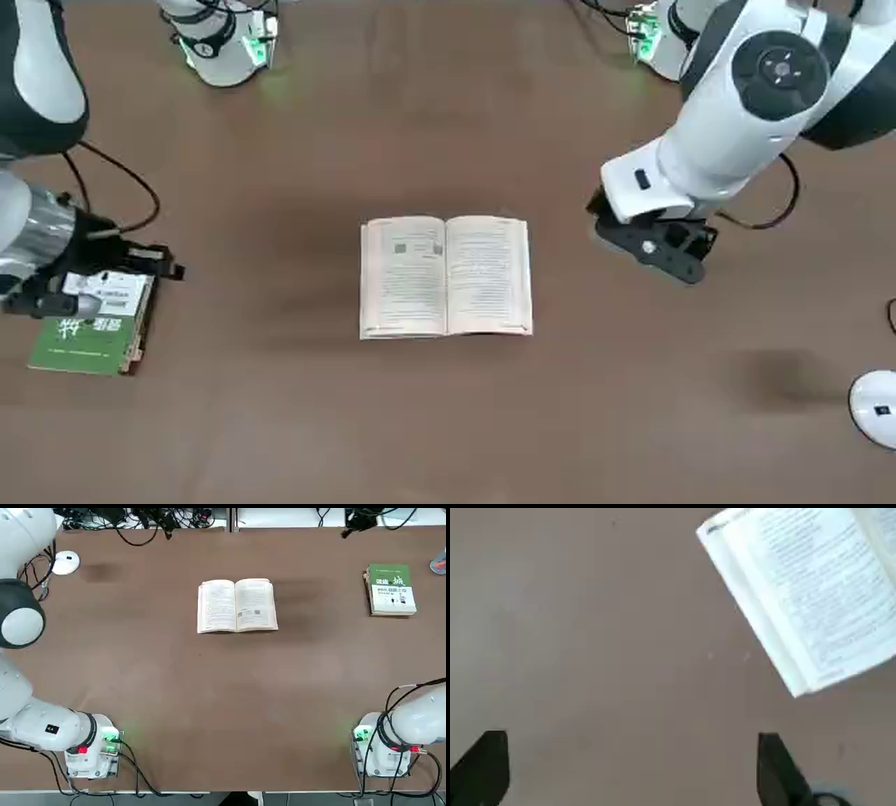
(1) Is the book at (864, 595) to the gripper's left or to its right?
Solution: Right.
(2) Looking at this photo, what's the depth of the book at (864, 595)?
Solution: About 0.466 m from the camera.
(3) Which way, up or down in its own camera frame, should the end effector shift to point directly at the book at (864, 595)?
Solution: Up, in the camera frame.
